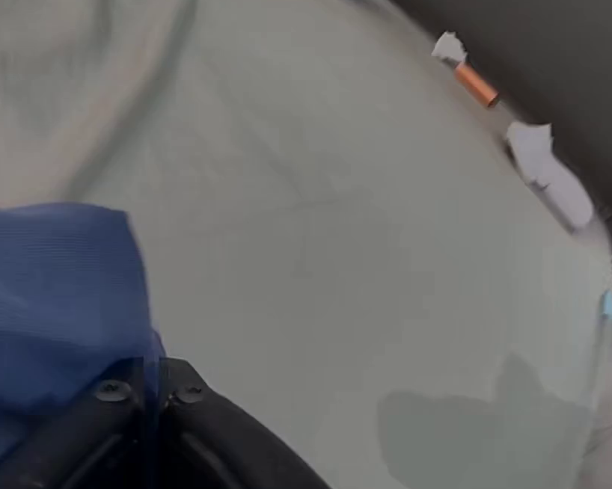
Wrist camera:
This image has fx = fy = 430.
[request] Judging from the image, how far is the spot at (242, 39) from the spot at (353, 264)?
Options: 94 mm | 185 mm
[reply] 185 mm
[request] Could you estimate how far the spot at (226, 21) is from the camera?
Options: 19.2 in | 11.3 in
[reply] 11.3 in
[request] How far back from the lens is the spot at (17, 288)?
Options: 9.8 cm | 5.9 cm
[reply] 9.8 cm
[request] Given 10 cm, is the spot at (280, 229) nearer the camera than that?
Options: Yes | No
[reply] No
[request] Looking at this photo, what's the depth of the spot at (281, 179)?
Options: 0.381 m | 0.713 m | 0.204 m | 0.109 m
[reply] 0.204 m
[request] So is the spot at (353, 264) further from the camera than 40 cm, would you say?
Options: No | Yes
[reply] No
